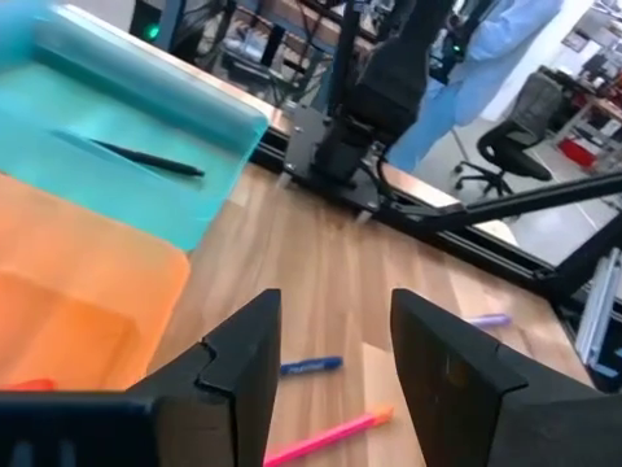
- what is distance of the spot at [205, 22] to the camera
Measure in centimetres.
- around 212.4cm
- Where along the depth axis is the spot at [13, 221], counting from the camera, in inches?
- around 9.7in
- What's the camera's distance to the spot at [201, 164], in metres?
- around 0.435m
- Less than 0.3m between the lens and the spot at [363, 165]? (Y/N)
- N
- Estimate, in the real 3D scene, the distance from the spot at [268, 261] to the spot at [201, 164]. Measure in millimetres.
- around 135mm
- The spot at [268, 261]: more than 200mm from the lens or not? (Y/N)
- Y
